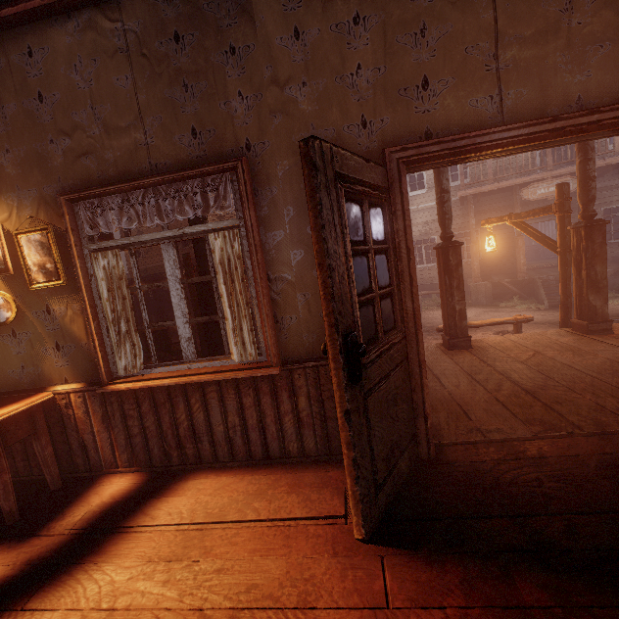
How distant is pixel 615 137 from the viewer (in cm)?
1065

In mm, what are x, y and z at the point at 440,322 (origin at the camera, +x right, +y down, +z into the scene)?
(4751, 484, 11382)

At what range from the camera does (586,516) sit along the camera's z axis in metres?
1.74

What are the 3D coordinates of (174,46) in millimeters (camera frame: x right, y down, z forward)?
(-998, -1949, 2325)

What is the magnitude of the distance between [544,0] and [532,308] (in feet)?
38.2

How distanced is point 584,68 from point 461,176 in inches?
483

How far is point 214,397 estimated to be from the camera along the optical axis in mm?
2644

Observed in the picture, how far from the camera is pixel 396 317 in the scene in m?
2.30

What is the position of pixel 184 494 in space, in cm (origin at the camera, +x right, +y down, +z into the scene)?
(-97, 144, 244)

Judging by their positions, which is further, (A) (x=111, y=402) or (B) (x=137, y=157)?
(A) (x=111, y=402)

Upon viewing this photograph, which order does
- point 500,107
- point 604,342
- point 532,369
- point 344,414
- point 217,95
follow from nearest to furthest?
1. point 344,414
2. point 500,107
3. point 217,95
4. point 532,369
5. point 604,342

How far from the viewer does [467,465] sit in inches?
90.1

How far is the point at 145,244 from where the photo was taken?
101 inches

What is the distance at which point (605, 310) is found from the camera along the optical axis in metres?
4.63

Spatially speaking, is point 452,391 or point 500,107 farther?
point 452,391

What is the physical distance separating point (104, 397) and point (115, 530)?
1.07m

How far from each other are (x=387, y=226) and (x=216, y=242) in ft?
4.25

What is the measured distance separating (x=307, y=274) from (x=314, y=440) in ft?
4.48

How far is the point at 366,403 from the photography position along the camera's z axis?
1830mm

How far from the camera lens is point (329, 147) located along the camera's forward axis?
5.29 feet

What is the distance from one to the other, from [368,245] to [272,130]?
1180 mm

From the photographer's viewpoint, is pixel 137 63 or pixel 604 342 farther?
pixel 604 342

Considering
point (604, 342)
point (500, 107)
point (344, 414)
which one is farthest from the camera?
point (604, 342)
